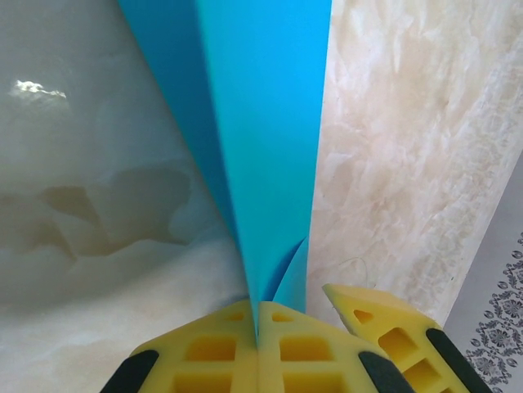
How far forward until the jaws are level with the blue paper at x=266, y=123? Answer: 3.7 centimeters
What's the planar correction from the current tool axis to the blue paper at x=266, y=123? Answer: Right 0.2 centimeters, up 4.8 centimeters
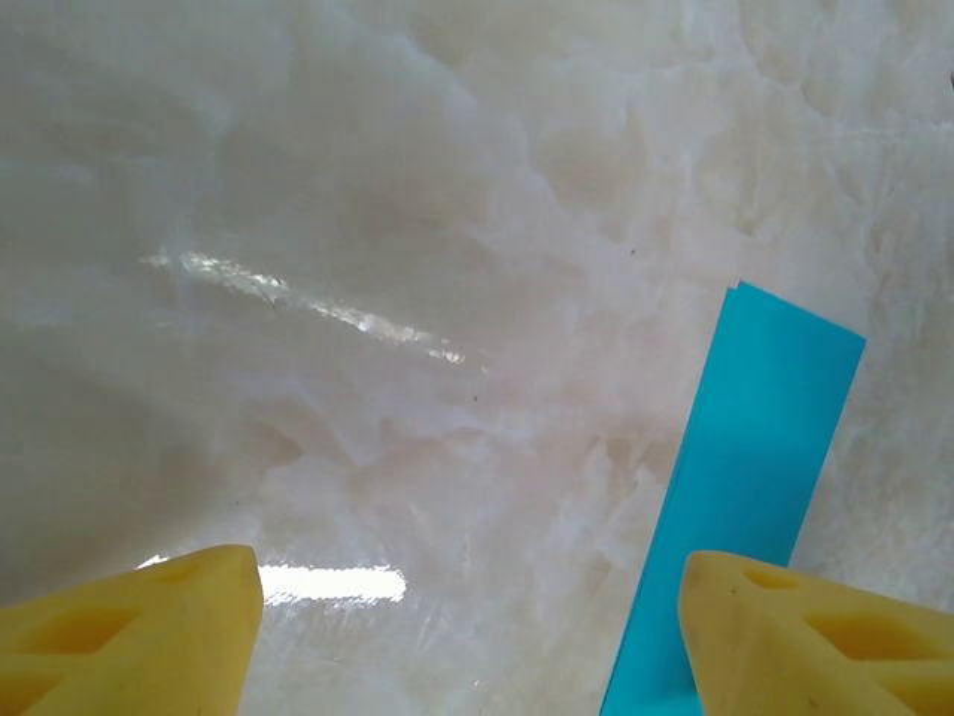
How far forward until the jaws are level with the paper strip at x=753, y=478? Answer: 10.2 centimeters
